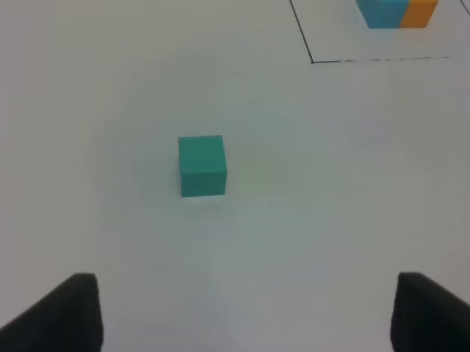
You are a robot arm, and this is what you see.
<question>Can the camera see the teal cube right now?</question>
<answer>Yes.</answer>
